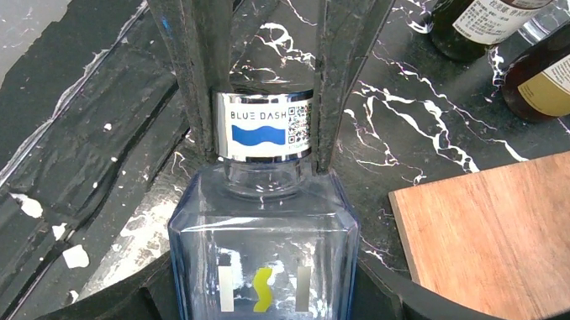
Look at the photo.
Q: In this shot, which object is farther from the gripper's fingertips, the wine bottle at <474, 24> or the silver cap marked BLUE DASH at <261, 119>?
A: wine bottle
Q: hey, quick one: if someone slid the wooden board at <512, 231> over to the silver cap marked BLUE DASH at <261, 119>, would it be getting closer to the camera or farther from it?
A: closer
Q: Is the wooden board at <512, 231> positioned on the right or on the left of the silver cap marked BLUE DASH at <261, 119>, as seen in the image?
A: right
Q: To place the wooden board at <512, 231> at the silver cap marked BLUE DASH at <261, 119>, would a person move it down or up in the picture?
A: up
